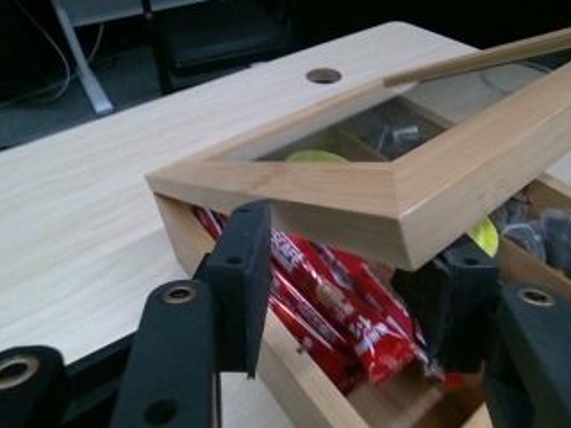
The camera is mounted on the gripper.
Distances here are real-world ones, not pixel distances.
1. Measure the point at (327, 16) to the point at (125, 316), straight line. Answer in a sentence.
The distance of the point at (327, 16) from the point at (125, 316) is about 173.8 centimetres.
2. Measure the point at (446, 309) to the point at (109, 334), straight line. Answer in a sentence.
The distance of the point at (446, 309) from the point at (109, 334) is about 25.9 centimetres.
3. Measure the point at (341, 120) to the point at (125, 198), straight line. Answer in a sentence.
The distance of the point at (341, 120) from the point at (125, 198) is about 21.5 centimetres.
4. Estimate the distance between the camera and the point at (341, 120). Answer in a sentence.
In this image, the depth of the point at (341, 120) is roughly 29.6 centimetres.
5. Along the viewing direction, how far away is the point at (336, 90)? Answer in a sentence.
The z-distance from the camera to the point at (336, 90) is 50.8 centimetres.
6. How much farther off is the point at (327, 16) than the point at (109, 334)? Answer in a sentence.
The offset in depth of the point at (327, 16) relative to the point at (109, 334) is 143.2 centimetres.
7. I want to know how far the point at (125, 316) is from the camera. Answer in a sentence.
The depth of the point at (125, 316) is 28.1 centimetres.
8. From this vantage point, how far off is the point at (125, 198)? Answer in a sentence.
Relative to the camera, the point at (125, 198) sits at a depth of 36.9 centimetres.
